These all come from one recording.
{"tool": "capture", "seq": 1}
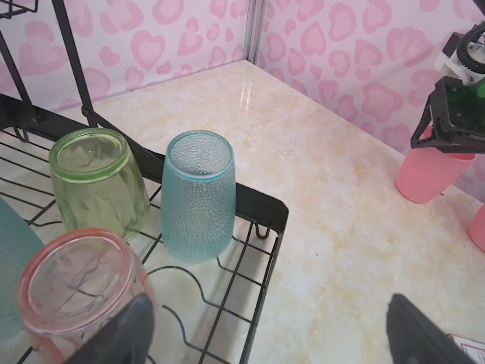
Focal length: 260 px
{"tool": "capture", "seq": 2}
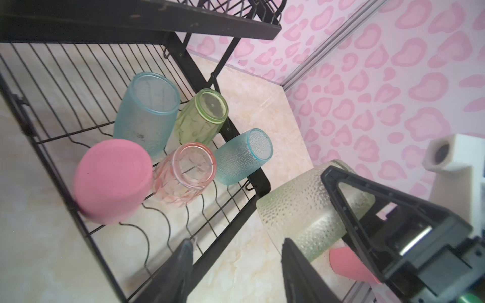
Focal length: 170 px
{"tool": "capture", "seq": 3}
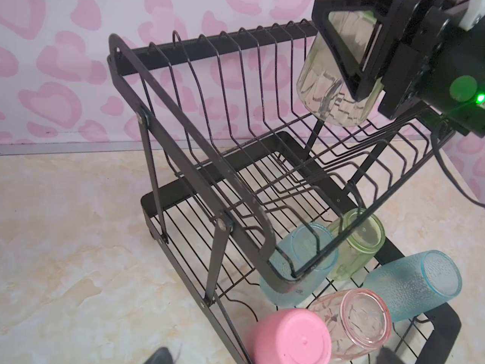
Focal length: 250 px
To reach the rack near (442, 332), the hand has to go right.
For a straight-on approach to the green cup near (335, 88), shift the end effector 60 mm right and 80 mm up.
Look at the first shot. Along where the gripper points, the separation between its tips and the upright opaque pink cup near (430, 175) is 283 mm.
